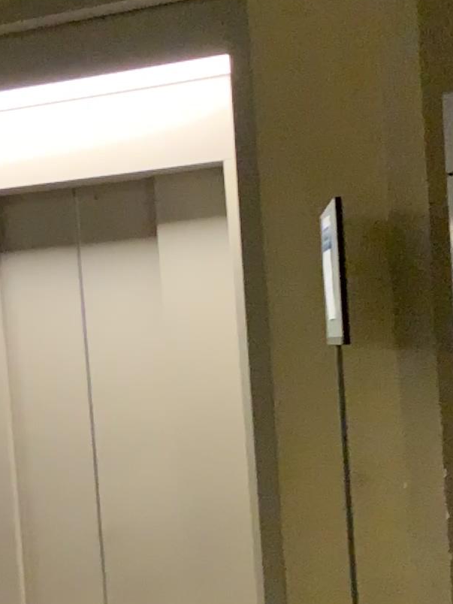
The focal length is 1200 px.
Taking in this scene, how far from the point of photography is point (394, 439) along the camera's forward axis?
374 centimetres

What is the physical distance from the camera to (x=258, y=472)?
3905 mm

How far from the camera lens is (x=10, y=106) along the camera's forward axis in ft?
15.5

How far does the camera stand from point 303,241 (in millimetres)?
3871

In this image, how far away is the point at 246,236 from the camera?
398 cm

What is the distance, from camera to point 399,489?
12.2 feet

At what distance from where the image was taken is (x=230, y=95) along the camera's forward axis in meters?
4.12

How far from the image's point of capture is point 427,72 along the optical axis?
336 centimetres

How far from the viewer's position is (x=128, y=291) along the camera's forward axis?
193 inches
